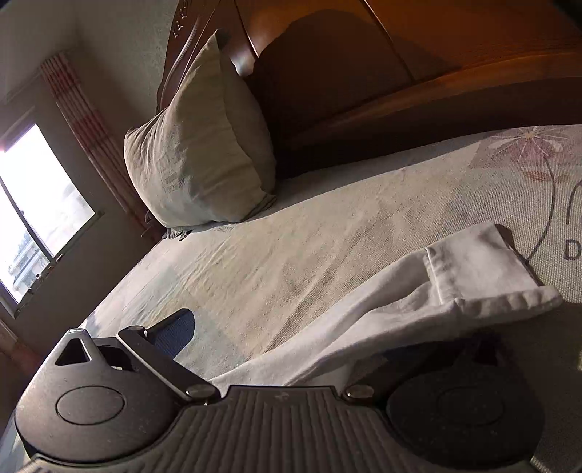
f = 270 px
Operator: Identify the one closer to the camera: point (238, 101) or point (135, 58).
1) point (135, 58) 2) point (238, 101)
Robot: 2) point (238, 101)
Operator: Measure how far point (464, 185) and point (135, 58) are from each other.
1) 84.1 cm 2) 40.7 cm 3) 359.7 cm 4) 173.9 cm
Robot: 4) 173.9 cm
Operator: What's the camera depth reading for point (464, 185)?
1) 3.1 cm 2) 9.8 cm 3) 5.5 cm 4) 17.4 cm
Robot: 4) 17.4 cm
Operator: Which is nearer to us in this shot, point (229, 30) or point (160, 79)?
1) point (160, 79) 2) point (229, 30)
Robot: 2) point (229, 30)
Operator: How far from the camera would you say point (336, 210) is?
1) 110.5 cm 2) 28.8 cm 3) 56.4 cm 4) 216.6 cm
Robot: 2) 28.8 cm
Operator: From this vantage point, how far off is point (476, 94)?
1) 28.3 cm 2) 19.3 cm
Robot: 2) 19.3 cm
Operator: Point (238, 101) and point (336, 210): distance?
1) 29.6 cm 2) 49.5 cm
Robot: 1) 29.6 cm
